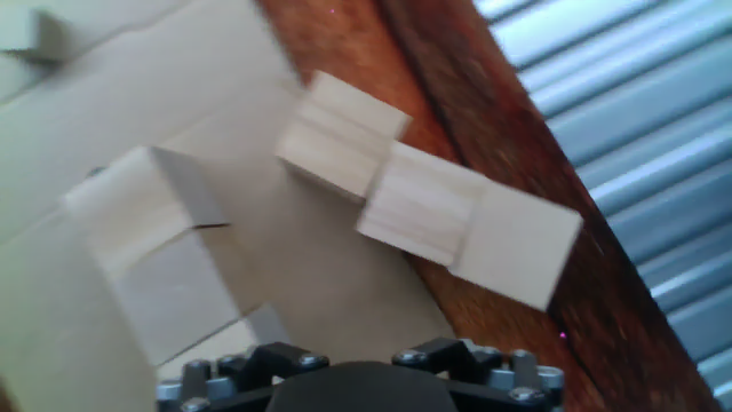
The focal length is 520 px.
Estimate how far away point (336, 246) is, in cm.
36.1
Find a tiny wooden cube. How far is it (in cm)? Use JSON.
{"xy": [135, 205], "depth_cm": 30.8}
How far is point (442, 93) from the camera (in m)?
0.37
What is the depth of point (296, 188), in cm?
36.4
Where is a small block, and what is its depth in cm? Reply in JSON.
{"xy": [428, 190], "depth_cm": 30.4}
